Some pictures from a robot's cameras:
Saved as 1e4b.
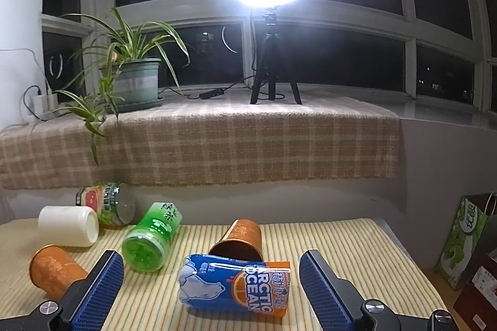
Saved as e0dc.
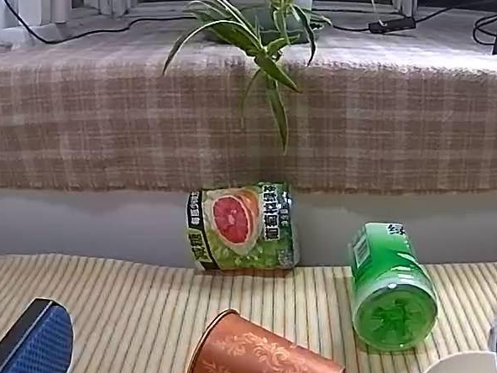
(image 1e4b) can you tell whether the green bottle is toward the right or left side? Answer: left
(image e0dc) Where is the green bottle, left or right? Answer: right
